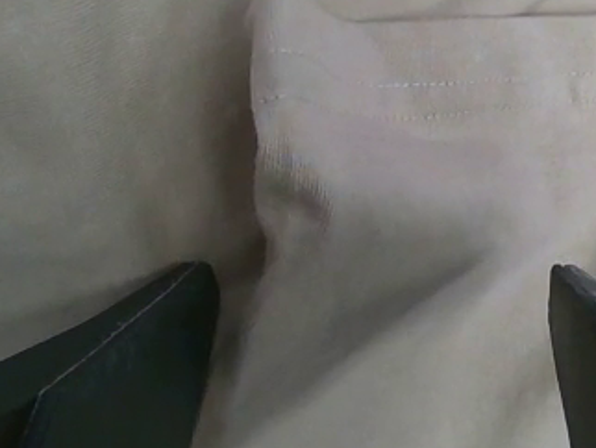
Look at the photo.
Query: Estimate the distance that separates pixel (37, 428) and pixel (315, 311). (in cm) Reply in plain English.
Result: I'd say 8.6 cm.
Query: I'd like the distance from the camera to pixel (474, 8). (in cm) Reply in plain English.
Result: 16.4 cm.
Query: camera to pixel (219, 373) distance pls
(in cm) Reply in plain English.
Result: The camera is 16.7 cm from pixel (219, 373).
Query: What depth does the camera see pixel (256, 280) at? (in cm) Reply in plain English.
Result: Roughly 16.4 cm.
Query: Under 6.9 cm from the camera, pixel (385, 206)?
Result: No
Query: distance from camera to pixel (37, 428)? (in cm) Reply in plain English.
Result: Pixel (37, 428) sits about 8.6 cm away.
